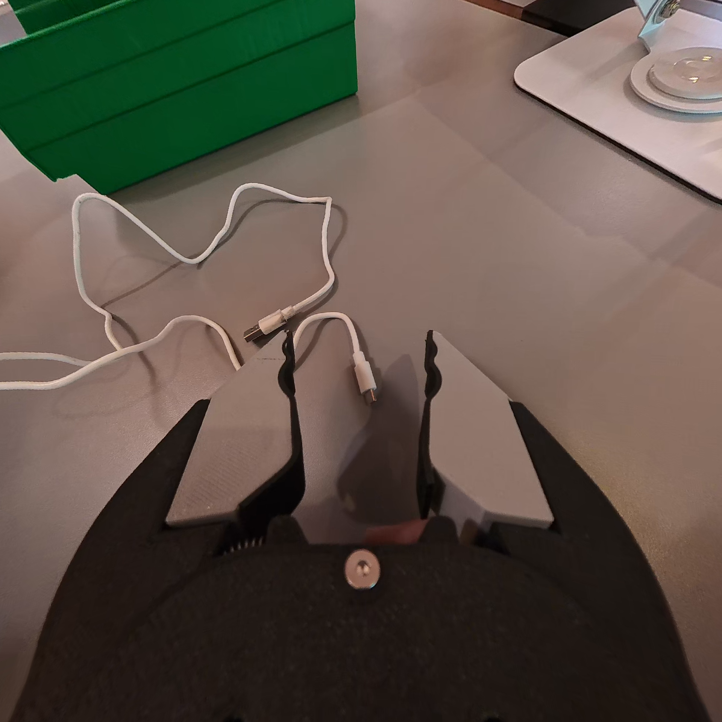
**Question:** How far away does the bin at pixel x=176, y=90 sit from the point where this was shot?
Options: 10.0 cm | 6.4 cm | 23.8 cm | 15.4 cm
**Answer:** 23.8 cm

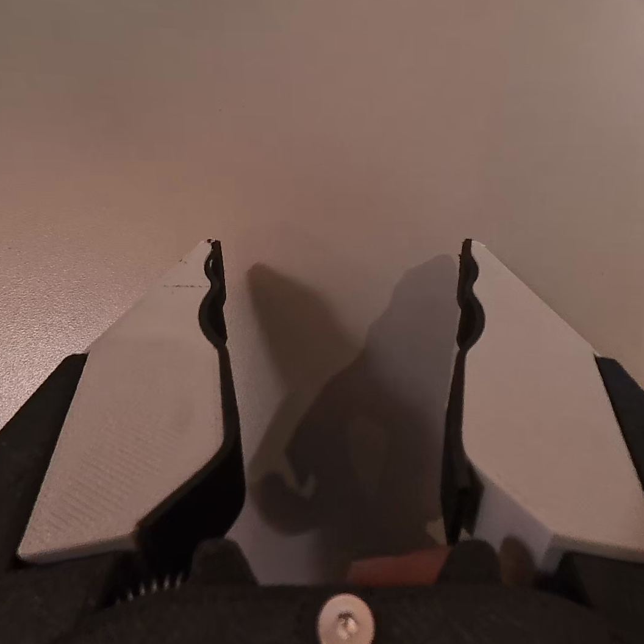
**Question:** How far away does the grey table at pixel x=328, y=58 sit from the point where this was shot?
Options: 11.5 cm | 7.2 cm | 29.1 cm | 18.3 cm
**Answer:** 18.3 cm

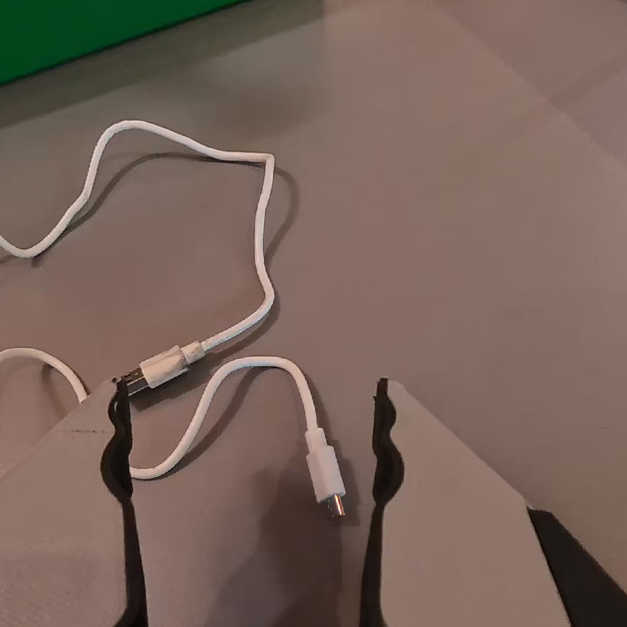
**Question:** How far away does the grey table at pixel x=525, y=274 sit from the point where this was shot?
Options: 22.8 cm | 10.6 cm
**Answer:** 22.8 cm

